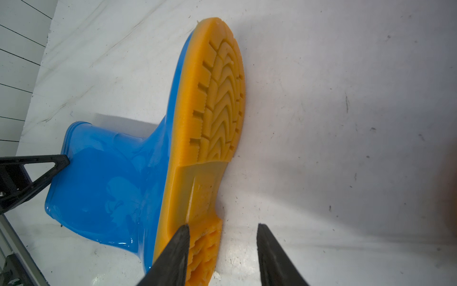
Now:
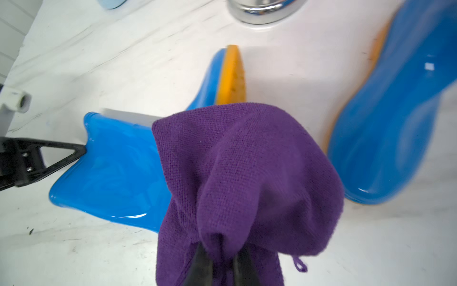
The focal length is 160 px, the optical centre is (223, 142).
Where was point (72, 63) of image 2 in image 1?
[89, 46]
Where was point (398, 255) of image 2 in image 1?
out of view
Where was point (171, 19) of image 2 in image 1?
out of view
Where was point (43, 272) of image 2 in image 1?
[72, 267]
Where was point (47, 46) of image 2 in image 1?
[68, 29]
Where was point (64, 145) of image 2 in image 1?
moved
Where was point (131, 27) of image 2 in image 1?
out of view
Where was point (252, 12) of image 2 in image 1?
out of view
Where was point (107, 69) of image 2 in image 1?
[122, 50]
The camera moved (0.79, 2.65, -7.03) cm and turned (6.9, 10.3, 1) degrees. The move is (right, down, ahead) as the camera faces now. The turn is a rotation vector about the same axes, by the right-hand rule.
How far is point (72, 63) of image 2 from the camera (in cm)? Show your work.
In image 1: (89, 46)
Lens distortion: small, but non-square pixels can throw off triangulation
Estimated depth ≈ 37.3 cm
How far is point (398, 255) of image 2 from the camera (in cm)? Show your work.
In image 1: out of view, so can't triangulate
Estimated depth ≈ 16.3 cm
